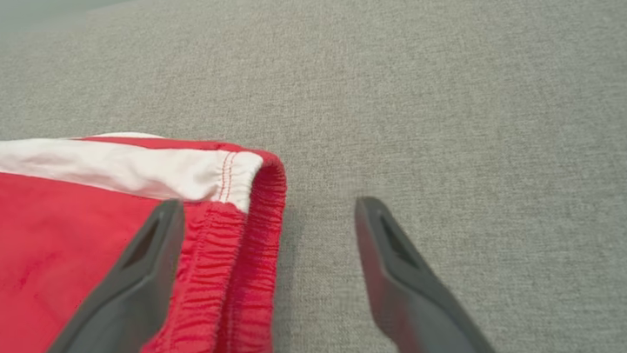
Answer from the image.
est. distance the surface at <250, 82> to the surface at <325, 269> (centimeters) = 14
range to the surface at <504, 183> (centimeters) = 21
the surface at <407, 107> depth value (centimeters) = 24
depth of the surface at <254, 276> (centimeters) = 17
